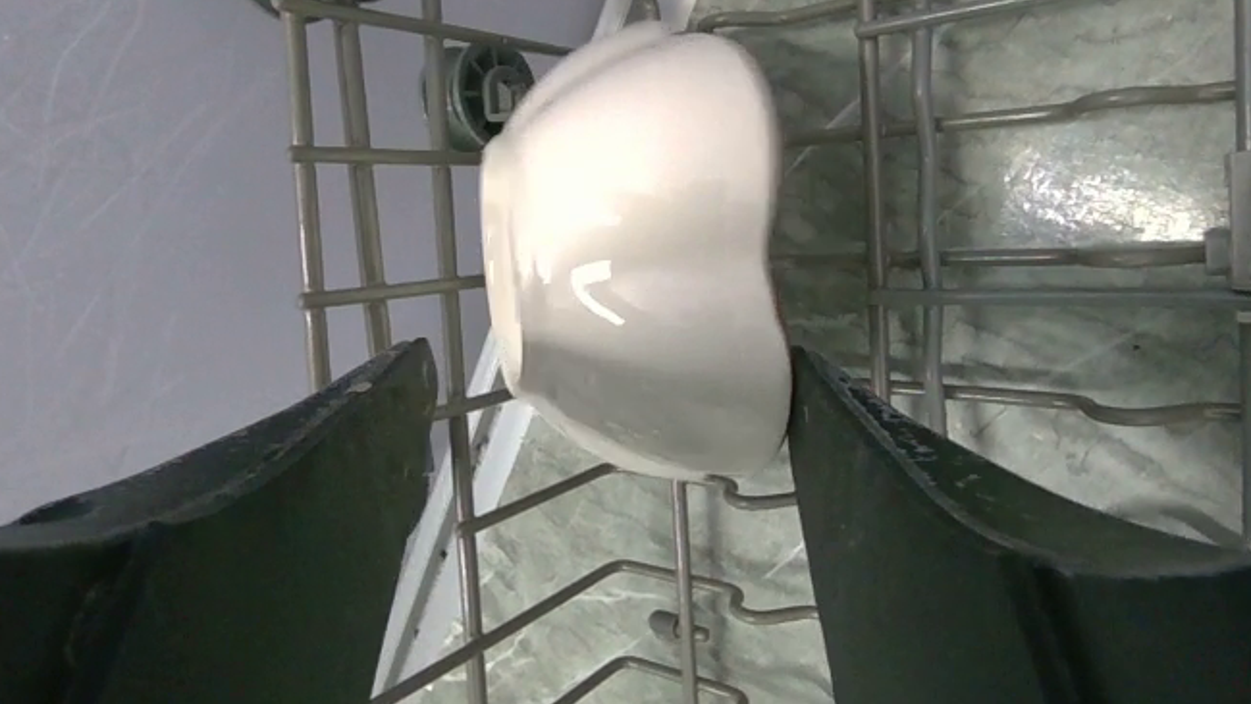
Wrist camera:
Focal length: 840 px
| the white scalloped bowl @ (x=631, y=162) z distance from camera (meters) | 0.121 |
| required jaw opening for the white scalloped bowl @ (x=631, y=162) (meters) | 0.043 |
